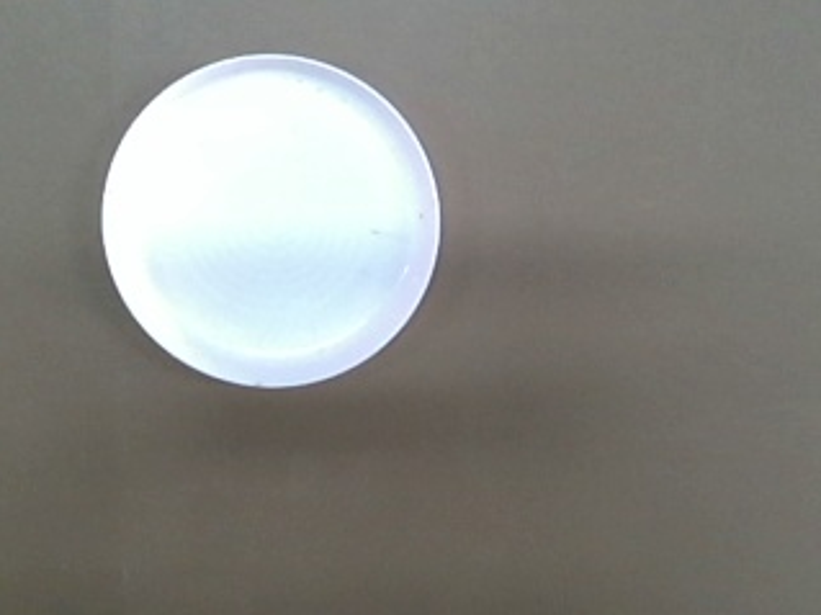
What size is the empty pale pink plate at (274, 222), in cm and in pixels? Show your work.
Physical size ≈ 18.4 cm
Edge pixels: (153, 102), (389, 339)
Size in the image = √((389 - 153)² + (339 - 102)²) = 334 px
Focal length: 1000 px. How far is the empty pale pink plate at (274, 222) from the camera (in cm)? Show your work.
Depth = focal length · physical size / size in the image = 1000 · 18.4 / 334 = 55.1 cm
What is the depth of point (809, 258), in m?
0.571
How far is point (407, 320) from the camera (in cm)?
57.8
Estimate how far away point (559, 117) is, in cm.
55.2
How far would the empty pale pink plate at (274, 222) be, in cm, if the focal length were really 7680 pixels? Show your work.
Depth = focal length · physical size / size in the image = 7680 · 18.4 / 334 = 423.1 cm
